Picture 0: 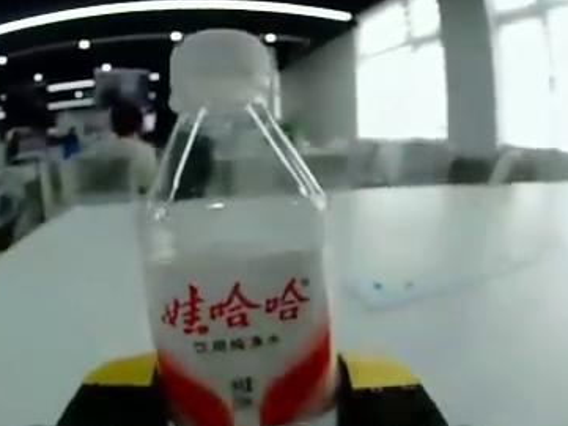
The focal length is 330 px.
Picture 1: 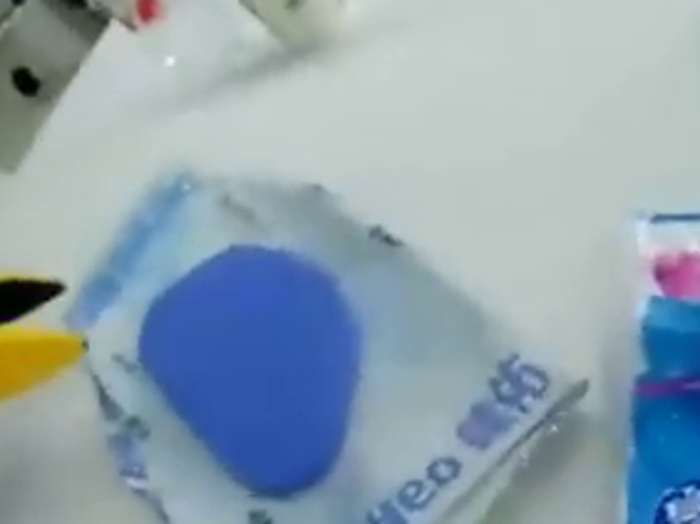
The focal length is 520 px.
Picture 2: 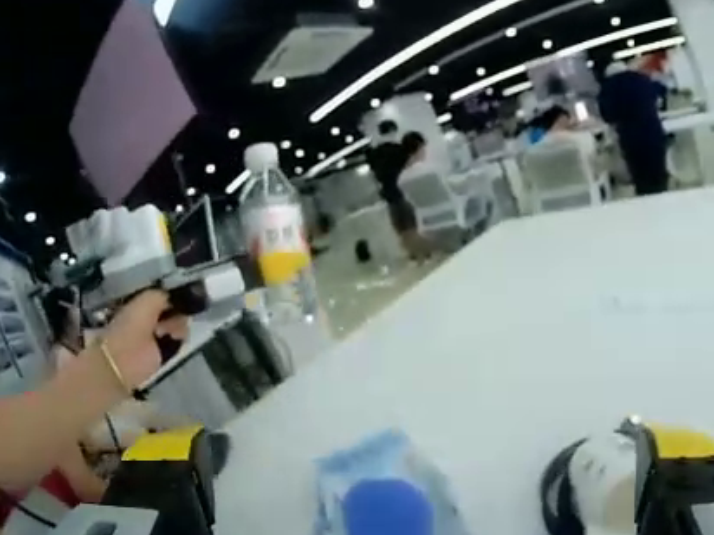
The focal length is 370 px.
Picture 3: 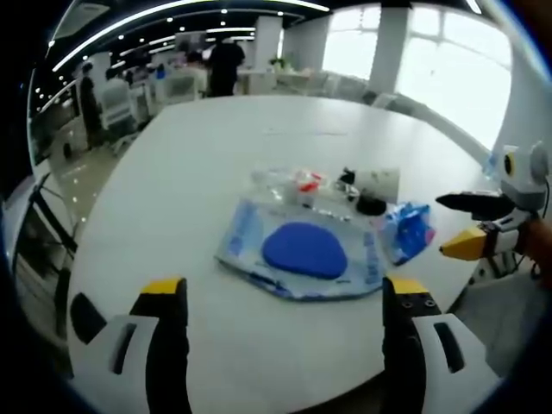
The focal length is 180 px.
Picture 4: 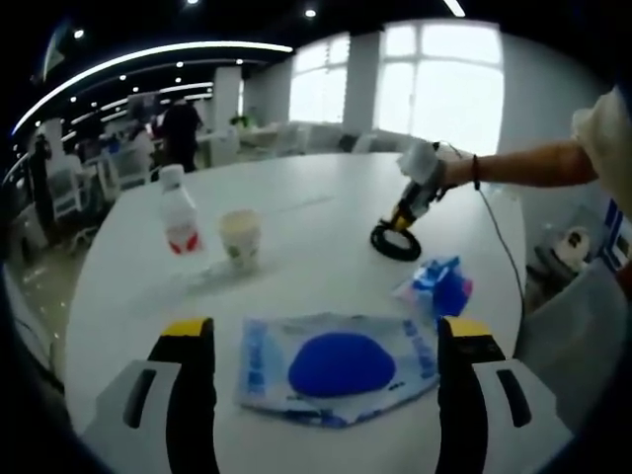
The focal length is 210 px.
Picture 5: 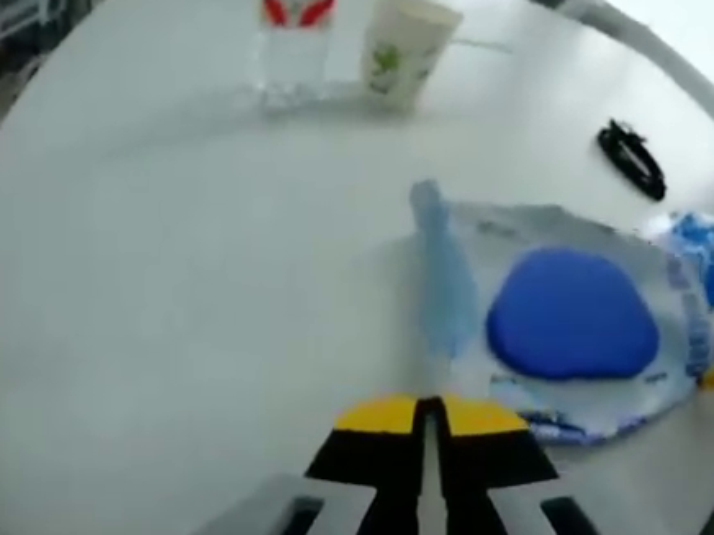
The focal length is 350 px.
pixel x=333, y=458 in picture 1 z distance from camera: 0.15 m.
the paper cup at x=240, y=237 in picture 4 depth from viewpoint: 0.27 m.
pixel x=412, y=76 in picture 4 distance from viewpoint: 1.95 m.
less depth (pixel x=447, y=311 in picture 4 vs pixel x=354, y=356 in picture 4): Pixel x=354, y=356 in picture 4.
